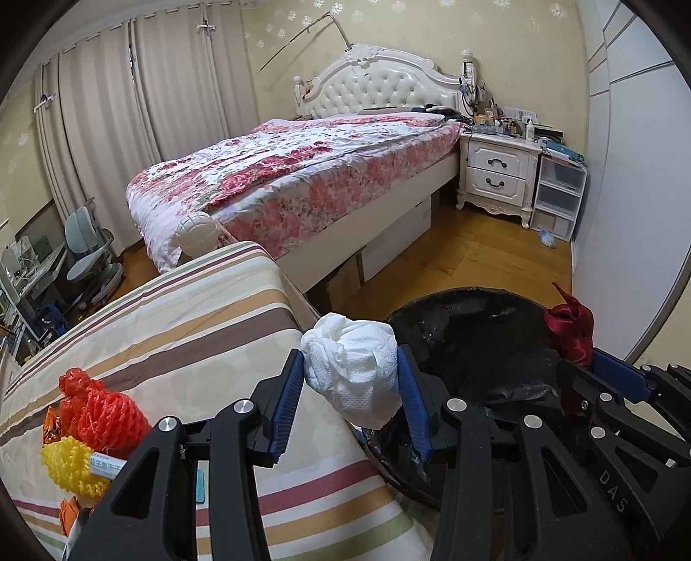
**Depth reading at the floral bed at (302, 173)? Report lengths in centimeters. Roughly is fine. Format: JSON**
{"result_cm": 68}

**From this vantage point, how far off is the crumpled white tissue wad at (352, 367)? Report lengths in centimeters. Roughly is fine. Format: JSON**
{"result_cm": 11}

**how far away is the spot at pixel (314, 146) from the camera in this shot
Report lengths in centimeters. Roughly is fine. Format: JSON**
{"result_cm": 83}

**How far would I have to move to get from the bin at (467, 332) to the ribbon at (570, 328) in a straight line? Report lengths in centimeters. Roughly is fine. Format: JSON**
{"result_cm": 20}

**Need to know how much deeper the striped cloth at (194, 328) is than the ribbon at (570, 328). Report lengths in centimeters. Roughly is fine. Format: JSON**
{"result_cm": 11}

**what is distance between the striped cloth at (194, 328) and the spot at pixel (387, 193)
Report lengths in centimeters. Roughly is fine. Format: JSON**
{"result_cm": 93}

